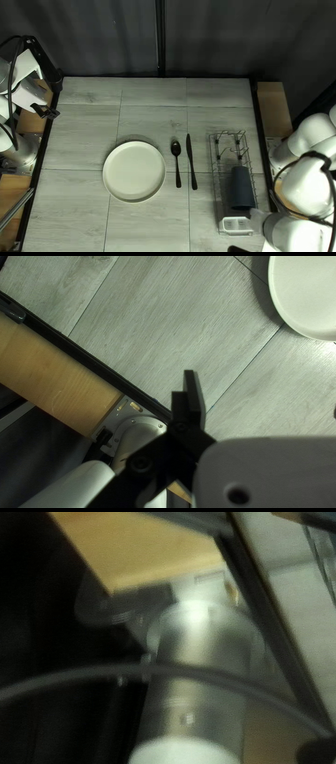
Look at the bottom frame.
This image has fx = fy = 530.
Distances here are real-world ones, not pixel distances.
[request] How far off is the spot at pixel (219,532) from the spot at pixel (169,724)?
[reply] around 17.4 cm
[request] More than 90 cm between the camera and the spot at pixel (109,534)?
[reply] no
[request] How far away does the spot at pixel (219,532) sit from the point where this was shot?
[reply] around 39.9 cm
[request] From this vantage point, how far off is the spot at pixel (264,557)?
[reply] around 46.8 cm
